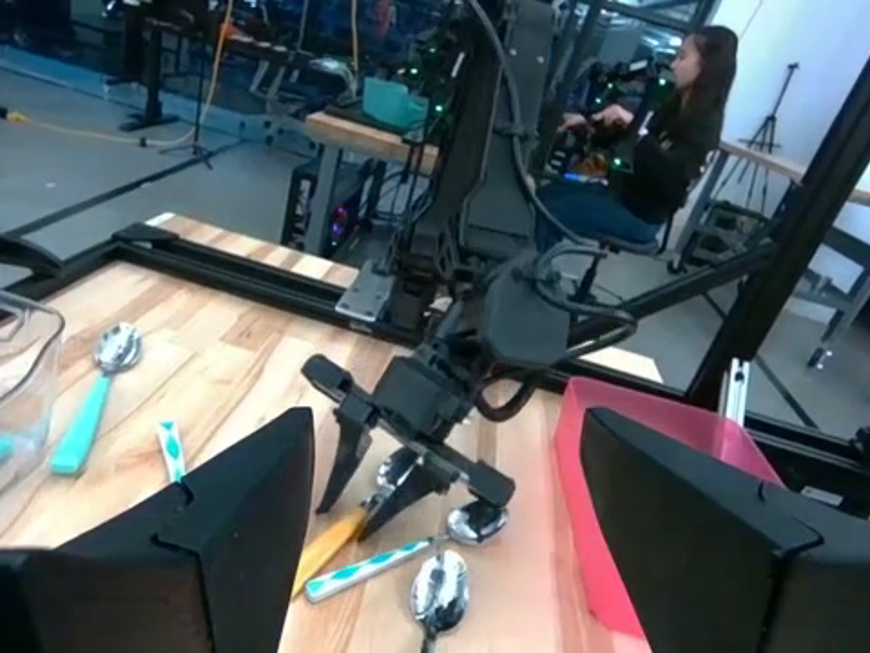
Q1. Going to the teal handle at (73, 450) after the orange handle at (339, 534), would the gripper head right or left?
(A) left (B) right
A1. A

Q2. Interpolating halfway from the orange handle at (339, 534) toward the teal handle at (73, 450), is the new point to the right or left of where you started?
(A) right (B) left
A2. B

